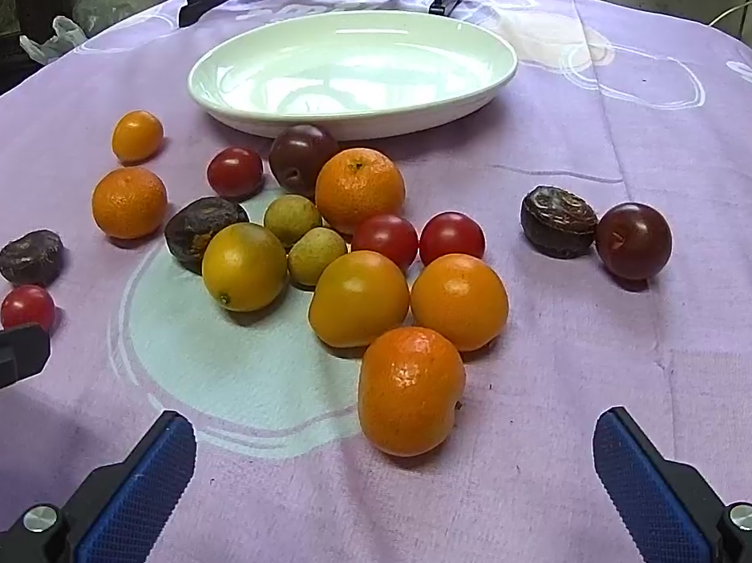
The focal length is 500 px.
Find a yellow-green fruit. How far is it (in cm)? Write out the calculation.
Pixel: (320, 247)
Endpoints: (292, 278), (335, 232)
Span in pixels = √((335 − 292)² + (278 − 232)²) = 63 px
Actual span ≈ 2.8 cm
Depth = focal length × actual span / span in pixels = 500 × 2.8 / 63 = 22.2 cm
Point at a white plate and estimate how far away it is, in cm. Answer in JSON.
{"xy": [364, 74], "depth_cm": 38.7}
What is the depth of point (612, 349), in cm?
19.8
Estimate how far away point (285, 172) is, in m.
0.260
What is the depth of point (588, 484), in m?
0.155
